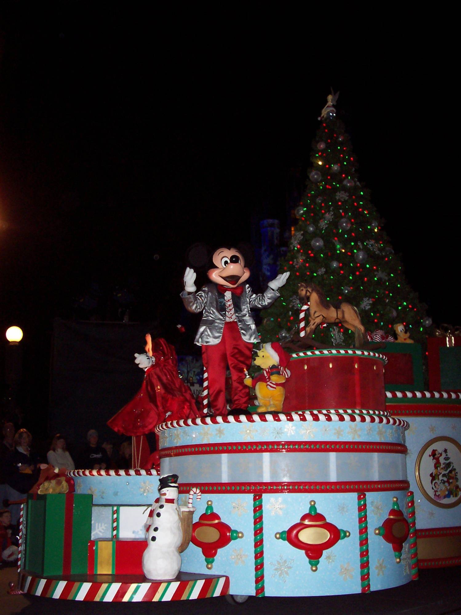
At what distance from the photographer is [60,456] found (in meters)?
7.68

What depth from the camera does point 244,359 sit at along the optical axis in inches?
225

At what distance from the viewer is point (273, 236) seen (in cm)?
4022

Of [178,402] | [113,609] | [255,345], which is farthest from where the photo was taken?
[255,345]

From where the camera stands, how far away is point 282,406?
542 cm

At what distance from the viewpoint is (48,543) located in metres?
4.57

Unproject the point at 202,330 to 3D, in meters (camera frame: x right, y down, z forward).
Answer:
(-0.26, 0.22, 5.66)

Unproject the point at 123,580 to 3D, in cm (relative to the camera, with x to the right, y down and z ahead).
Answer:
(-78, 198, 433)

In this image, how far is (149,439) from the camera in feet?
24.3

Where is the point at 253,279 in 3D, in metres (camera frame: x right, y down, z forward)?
(1.37, -1.66, 34.97)

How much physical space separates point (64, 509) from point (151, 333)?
5446 millimetres

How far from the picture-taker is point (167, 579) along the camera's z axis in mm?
4309

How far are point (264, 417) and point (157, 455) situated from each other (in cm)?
163

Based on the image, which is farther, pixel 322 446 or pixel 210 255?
pixel 210 255

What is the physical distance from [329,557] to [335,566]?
8 centimetres

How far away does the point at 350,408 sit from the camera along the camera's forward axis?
507cm

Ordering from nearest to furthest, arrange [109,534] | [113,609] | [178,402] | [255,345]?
[113,609], [109,534], [178,402], [255,345]

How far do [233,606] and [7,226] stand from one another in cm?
807

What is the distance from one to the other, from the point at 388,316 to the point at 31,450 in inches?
219

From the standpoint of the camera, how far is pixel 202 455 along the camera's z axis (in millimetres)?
4785

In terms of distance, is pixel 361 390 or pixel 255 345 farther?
pixel 255 345

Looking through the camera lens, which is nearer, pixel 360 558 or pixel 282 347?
pixel 360 558

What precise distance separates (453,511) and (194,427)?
123 inches
